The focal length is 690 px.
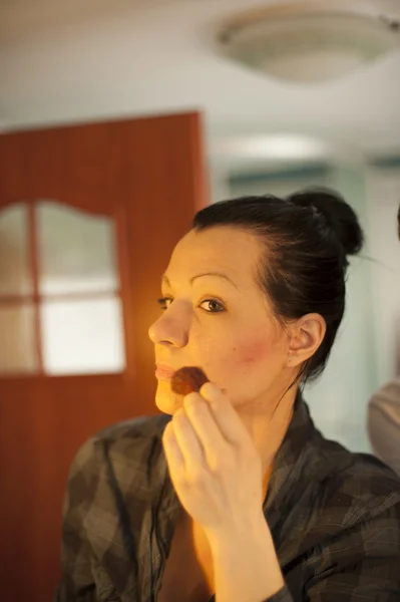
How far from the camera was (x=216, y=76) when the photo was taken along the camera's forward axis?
181 centimetres

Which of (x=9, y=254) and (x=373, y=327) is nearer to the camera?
(x=9, y=254)

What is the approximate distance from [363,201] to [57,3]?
2.07 m

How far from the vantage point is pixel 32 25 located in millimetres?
1383

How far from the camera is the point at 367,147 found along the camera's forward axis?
290 cm

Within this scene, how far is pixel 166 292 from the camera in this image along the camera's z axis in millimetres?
606

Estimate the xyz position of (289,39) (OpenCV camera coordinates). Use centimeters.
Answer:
(19, -56, 148)

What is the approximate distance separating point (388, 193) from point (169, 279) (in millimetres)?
2673

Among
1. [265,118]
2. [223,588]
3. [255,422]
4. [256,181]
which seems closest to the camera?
[223,588]

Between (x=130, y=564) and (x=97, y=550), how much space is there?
0.15 ft

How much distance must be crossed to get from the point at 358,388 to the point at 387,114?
132 centimetres

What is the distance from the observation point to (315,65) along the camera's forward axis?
1.55 metres

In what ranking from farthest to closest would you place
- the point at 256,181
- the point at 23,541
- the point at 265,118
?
the point at 256,181
the point at 265,118
the point at 23,541

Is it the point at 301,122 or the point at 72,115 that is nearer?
the point at 72,115

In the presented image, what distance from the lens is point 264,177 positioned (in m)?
3.09

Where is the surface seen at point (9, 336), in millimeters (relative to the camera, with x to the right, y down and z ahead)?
(-405, 76, 1465)

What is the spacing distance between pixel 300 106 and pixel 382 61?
1.50 ft

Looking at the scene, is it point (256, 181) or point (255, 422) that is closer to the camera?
point (255, 422)

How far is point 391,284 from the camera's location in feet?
9.88

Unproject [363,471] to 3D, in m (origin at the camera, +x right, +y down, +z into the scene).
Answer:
(0.16, 0.17, 0.69)

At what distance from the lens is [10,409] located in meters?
1.46

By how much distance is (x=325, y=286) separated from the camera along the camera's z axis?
2.08 feet

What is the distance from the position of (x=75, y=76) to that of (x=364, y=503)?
1370 millimetres
